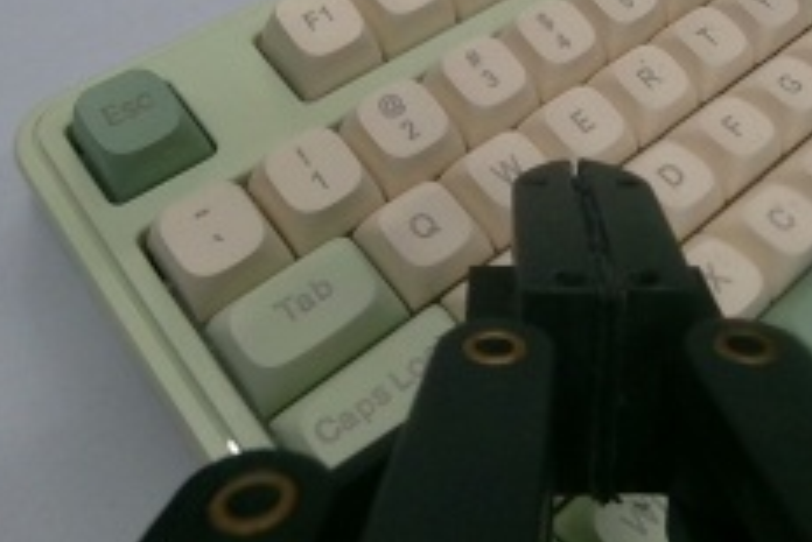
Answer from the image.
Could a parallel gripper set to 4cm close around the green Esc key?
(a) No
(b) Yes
(b) Yes
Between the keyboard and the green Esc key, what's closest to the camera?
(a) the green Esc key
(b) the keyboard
(a) the green Esc key
